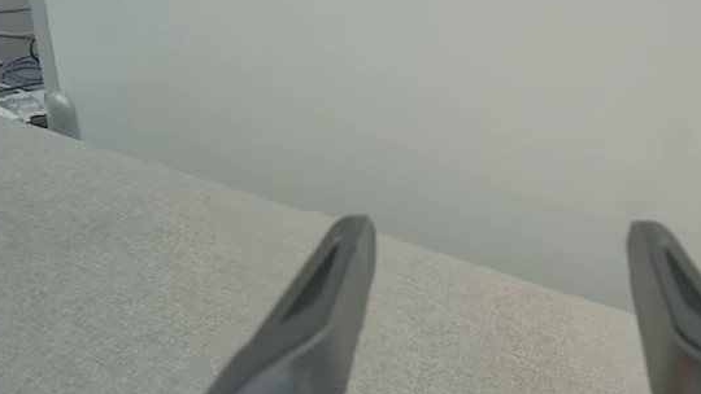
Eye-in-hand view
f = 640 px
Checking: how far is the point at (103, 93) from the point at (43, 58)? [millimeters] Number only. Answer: 96
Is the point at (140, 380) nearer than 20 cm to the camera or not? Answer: No
